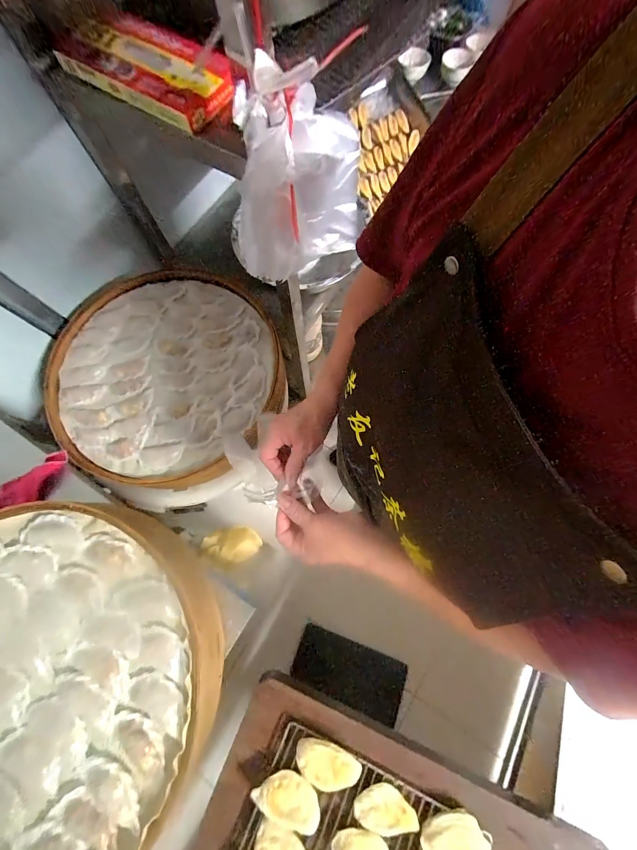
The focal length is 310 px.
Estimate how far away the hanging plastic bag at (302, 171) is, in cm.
44.7
